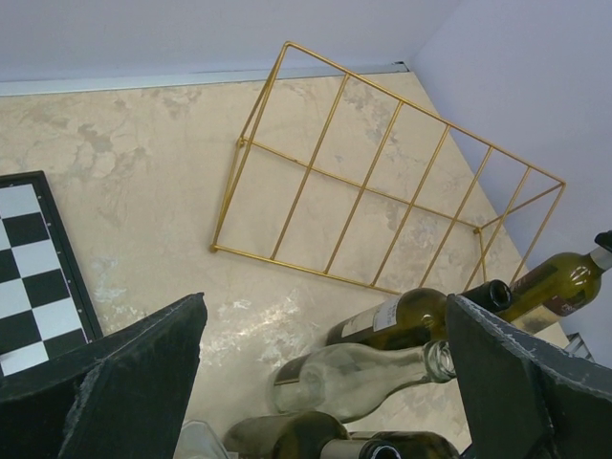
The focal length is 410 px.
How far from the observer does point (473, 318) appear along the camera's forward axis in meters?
0.116

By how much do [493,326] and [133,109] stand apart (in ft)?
2.043

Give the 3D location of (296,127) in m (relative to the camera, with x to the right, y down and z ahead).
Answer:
(-0.014, -0.180, 0.733)

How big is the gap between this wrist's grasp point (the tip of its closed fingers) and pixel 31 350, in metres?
0.412

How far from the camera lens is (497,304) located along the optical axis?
1.168 feet

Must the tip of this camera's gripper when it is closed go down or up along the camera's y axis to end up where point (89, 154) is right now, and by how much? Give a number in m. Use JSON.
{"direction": "up", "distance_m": 0.123}

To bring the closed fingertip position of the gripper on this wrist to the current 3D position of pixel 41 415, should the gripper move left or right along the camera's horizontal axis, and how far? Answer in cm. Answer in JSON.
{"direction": "left", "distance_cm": 4.7}

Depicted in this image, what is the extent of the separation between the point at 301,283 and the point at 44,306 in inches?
12.21

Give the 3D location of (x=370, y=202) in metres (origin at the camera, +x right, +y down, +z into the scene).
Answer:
(0.118, -0.049, 0.732)

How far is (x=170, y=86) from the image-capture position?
65.8 centimetres

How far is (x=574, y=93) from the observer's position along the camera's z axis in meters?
0.711

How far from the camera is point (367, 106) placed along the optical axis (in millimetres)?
838

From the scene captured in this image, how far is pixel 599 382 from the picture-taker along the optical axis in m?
0.069

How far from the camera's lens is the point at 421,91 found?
3.091 ft

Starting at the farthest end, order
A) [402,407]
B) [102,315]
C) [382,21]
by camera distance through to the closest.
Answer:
[382,21] > [402,407] > [102,315]

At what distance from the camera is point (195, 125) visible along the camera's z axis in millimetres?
647

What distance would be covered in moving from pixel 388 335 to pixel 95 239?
0.369 m

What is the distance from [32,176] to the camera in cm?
50.3

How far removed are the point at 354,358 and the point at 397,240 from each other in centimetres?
36.7

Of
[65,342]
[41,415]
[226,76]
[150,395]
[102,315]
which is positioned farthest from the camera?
[226,76]

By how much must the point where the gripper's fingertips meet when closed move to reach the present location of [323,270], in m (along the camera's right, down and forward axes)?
(0.022, 0.037, 0.489)

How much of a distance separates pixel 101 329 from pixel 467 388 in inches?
18.27

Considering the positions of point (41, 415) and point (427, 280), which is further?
point (427, 280)

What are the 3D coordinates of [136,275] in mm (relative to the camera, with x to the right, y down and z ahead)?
(-206, 57, 524)

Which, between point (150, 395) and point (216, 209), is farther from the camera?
point (216, 209)

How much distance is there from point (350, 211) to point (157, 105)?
0.342m

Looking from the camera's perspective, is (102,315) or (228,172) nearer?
(102,315)
